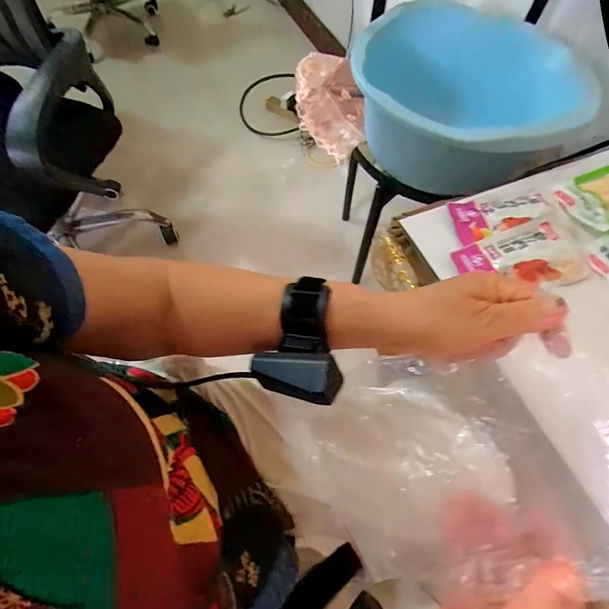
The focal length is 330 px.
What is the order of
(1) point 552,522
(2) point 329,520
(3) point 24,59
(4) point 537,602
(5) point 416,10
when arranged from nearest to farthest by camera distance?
(4) point 537,602
(1) point 552,522
(2) point 329,520
(5) point 416,10
(3) point 24,59

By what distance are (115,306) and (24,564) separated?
15.8 centimetres

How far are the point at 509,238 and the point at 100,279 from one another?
1.334 ft

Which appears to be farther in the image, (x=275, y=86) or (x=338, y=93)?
(x=275, y=86)

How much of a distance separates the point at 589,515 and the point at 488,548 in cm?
6.4

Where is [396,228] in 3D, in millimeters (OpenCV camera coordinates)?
(118, -97, 423)

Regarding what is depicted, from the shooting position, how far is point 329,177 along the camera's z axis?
3.694ft

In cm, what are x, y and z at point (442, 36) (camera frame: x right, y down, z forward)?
(24.8, -48.1, 59.2)

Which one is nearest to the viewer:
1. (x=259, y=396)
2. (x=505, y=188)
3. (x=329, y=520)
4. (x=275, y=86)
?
(x=329, y=520)

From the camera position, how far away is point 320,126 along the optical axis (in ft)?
2.26

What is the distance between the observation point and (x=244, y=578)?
260 millimetres

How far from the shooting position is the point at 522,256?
1.218 ft

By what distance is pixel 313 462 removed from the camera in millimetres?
302

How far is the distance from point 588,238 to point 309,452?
399 mm

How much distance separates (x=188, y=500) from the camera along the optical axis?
22.3 cm

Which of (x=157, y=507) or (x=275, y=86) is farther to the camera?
(x=275, y=86)

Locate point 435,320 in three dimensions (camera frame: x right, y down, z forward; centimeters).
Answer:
(8.9, 1.1, 22.7)

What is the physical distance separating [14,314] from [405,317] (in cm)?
23.0

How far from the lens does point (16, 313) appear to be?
171 mm

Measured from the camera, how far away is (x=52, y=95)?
2.337 feet

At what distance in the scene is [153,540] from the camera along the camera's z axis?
0.582ft

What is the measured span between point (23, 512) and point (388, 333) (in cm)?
21.8

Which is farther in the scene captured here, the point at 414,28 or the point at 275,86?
the point at 275,86
